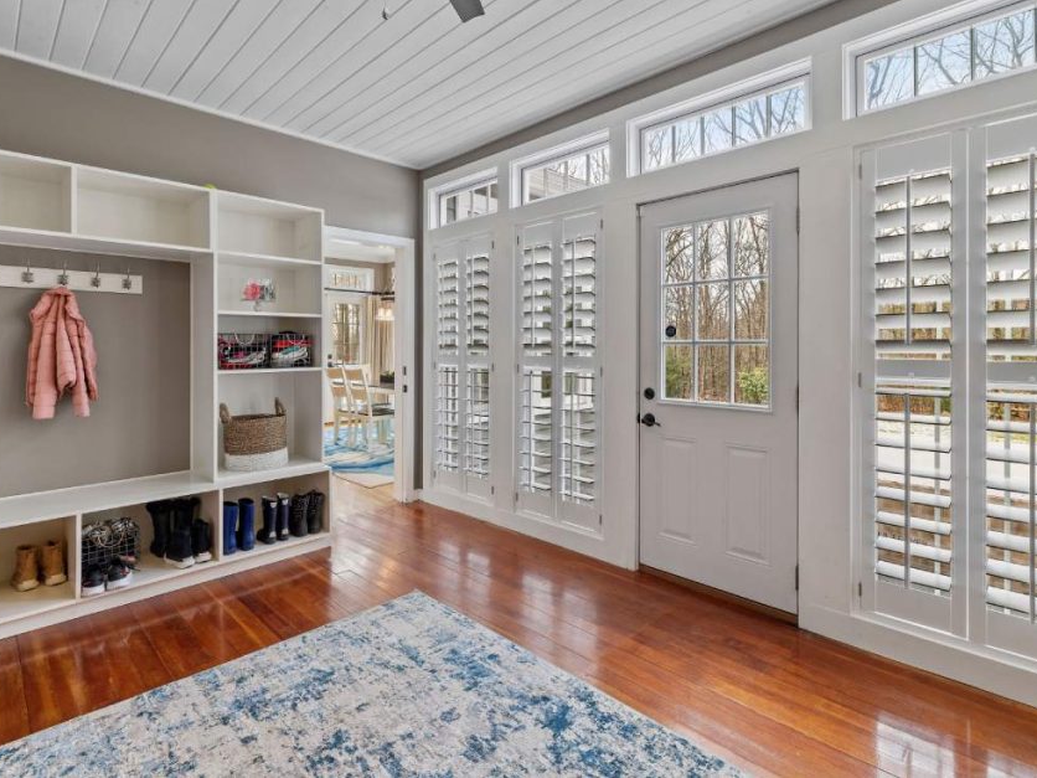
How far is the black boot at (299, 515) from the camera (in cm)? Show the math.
Endpoints: (298, 493), (298, 537)
Real span ≈ 28.0 cm
Span in pixels = 537 - 493 = 44 px
Focal length ≈ 560 px
Distance from the camera = focal length × real span / span in pixels = 560 × 28.0 / 44 = 356.4 cm
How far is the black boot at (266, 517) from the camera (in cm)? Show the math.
Endpoints: (267, 496), (266, 544)
Real span ≈ 30.2 cm
Span in pixels = √((267 - 266)² + (544 - 496)²) = 48 px
Distance from the camera = focal length × real span / span in pixels = 560 × 30.2 / 48 = 352.3 cm
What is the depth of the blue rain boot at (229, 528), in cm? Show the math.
Endpoints: (230, 500), (230, 554)
Real span ≈ 31.6 cm
Span in pixels = 554 - 500 = 54 px
Distance from the camera = focal length × real span / span in pixels = 560 × 31.6 / 54 = 327.7 cm
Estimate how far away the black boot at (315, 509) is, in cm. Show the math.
Endpoints: (315, 490), (315, 533)
Real span ≈ 28.2 cm
Span in pixels = 533 - 490 = 43 px
Distance from the camera = focal length × real span / span in pixels = 560 × 28.2 / 43 = 367.3 cm
